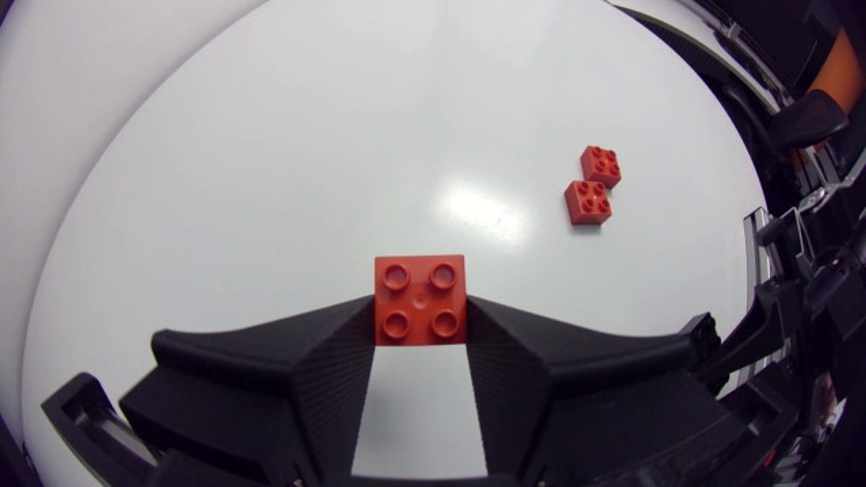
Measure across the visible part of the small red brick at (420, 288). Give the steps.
True size ≈ 3.0 cm
Edges: (420, 256), (420, 345)
Apparent size = 345 - 256 = 89 px
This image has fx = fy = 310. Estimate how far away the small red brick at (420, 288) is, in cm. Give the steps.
Distance = focal length × true size / apparent size = 310 × 3.0 / 89 = 10.4 cm
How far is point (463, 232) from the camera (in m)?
0.224
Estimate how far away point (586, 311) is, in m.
0.197
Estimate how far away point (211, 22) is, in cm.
36.8
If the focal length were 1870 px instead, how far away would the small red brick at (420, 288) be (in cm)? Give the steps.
Distance = focal length × true size / apparent size = 1870 × 3.0 / 89 = 63.0 cm
